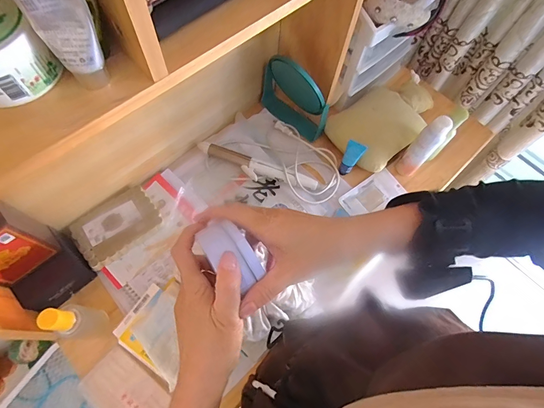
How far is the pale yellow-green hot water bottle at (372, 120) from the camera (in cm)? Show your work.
Edges: (342, 152), (417, 83)
Actual size across the view ≈ 23.1 cm
Size in the image = √((417 − 342)² + (152 − 83)²) = 102 px
Focal length ≈ 330 px
Distance = focal length × actual size / size in the image = 330 × 23.1 / 102 = 74.7 cm
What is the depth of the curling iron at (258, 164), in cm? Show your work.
Edges: (197, 146), (317, 187)
Actual size across the view ≈ 27.3 cm
Size in the image = √((317 − 197)² + (187 − 146)²) = 127 px
Distance = focal length × actual size / size in the image = 330 × 27.3 / 127 = 70.9 cm
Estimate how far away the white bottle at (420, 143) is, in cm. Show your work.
Edges: (450, 117), (398, 173)
Actual size across the view ≈ 15.4 cm
Size in the image = √((450 − 398)² + (173 − 117)²) = 76 px
Distance = focal length × actual size / size in the image = 330 × 15.4 / 76 = 66.9 cm
